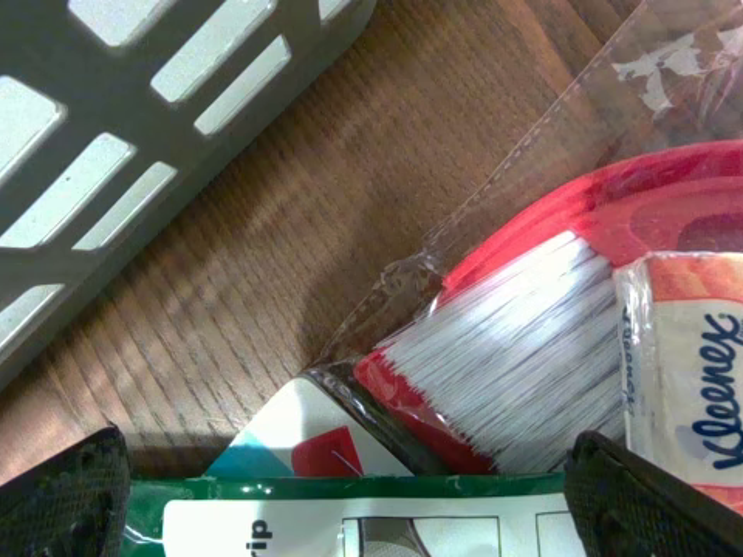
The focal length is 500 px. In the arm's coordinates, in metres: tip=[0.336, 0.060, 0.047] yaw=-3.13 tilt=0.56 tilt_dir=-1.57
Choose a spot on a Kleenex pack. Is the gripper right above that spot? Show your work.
Kleenex pack: pixel (739, 386)
Going straight down, the gripper lands at: (343, 411)
Error right in the picture ~ 0.080 m
Error up in the picture ~ 0.013 m
Picture right, in the arm's axes = (cos(yaw), sin(yaw)) = (cos(-3.13), sin(-3.13)) = (-1.000, -0.012)
Picture up, in the arm's axes = (-sin(yaw), cos(yaw)) = (0.012, -1.000)
Move = error right * picture right + error up * picture up = 0.080 * (-1.000, -0.012) + 0.013 * (0.012, -1.000) = (-0.080, -0.014) m
Goal = tip + move = (0.336, 0.060) + (-0.080, -0.014) = (0.256, 0.046) m
Length of the move = sqrt((-0.080)**2 + (-0.014)**2) = 0.081 m
Lined up (within 0.02 m)? 0.081 >= 0.02, so no
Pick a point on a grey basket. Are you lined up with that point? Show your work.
Grey basket: pixel (81, 170)
Going straight down, the gripper lands at: (343, 411)
Error right in the picture ~ -0.044 m
Error up in the picture ~ 0.051 m
Picture right, in the arm's axes = (cos(yaw), sin(yaw)) = (cos(-3.13), sin(-3.13)) = (-1.000, -0.012)
Picture up, in the arm's axes = (-sin(yaw), cos(yaw)) = (0.012, -1.000)
Move = error right * picture right + error up * picture up = -0.044 * (-1.000, -0.012) + 0.051 * (0.012, -1.000) = (0.045, -0.050) m
Goal = tip + move = (0.336, 0.060) + (0.045, -0.050) = (0.381, 0.010) m
Length of the move = sqrt(0.045**2 + (-0.050)**2) = 0.067 m
Lined up (within 0.02 m)? 0.067 >= 0.02, so no
